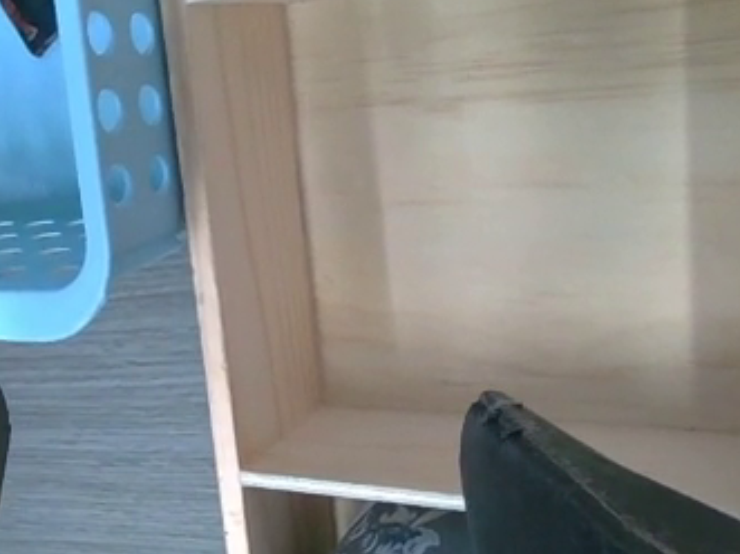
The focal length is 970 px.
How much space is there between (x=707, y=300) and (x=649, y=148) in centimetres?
3.5

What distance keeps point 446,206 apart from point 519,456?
122 mm

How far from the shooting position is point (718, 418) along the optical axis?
0.225 m

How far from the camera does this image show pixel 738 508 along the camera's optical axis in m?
0.189

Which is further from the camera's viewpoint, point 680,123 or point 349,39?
point 349,39

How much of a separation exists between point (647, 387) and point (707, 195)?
0.045m

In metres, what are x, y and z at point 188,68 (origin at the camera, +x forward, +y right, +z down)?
(0.202, -0.039, -0.044)

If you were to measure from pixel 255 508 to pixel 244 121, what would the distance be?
91mm

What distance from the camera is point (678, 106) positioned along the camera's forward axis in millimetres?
213

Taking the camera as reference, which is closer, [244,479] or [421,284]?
[244,479]

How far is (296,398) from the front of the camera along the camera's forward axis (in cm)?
24.4

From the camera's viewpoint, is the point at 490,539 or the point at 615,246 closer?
the point at 490,539

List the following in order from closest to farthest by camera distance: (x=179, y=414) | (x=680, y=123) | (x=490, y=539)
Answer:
(x=490, y=539), (x=680, y=123), (x=179, y=414)

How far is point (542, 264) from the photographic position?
23.1 cm

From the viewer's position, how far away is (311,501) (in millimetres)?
252

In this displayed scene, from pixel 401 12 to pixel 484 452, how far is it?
0.416 feet

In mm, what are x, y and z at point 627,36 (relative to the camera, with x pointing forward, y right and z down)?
(214, 54, -51)

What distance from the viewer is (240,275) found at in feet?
0.723

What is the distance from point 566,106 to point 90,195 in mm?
107

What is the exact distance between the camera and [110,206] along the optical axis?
0.590 ft

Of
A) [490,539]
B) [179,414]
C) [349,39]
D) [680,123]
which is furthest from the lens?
[179,414]

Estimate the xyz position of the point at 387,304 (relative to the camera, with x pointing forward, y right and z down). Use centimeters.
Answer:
(24.7, 0.4, 0.7)

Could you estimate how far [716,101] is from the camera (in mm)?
210
